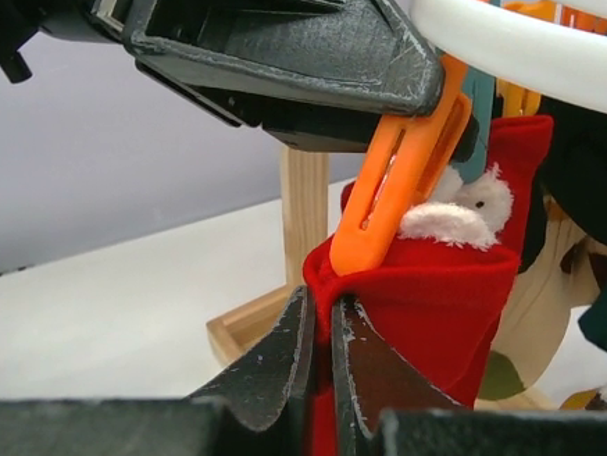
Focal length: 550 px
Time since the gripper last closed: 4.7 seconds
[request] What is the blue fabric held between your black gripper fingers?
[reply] The fabric between the gripper fingers is red, not blue.
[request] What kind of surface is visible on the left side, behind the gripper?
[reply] There is a plain white surface in front of a pale grey wall.
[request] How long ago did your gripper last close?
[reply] Your gripper last closed 4.7 seconds ago.
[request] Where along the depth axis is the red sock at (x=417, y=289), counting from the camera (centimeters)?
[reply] The depth is 13.2cm.
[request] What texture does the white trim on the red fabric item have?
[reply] Fluffy and fuzzy
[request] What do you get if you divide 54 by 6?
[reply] Dividing 54 by 6 gives 9.
